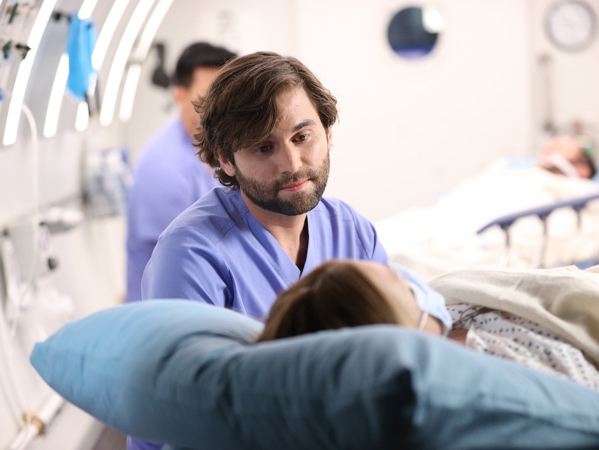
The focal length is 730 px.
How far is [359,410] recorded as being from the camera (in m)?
0.70

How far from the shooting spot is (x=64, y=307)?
9.08 ft

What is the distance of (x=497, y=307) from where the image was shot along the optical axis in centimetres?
116

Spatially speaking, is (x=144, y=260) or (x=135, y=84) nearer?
(x=144, y=260)

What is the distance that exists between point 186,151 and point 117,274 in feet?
6.28

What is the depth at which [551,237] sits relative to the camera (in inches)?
114

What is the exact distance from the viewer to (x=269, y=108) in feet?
4.37

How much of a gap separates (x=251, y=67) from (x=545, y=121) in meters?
4.18

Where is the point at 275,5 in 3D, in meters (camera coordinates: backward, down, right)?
(-5.11, -1.54, -0.17)

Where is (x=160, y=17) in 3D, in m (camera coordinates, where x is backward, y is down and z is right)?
(-3.93, -1.12, -0.75)

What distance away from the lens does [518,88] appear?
505cm

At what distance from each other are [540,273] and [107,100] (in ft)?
10.2

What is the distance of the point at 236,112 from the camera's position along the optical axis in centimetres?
136

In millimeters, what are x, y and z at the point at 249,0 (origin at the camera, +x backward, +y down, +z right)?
(-5096, -1566, -350)

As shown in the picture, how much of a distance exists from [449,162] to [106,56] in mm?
2643

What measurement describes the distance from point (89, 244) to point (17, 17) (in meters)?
1.90

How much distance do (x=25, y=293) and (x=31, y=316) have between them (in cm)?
20

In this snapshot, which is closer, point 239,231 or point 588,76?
point 239,231

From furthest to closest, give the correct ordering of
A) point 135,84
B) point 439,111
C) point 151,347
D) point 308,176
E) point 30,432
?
point 439,111 > point 135,84 > point 30,432 > point 308,176 > point 151,347

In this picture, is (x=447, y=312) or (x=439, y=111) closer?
(x=447, y=312)

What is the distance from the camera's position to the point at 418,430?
706 mm

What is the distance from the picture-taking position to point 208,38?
16.8 feet

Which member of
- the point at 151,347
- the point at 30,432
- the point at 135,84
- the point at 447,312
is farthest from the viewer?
the point at 135,84
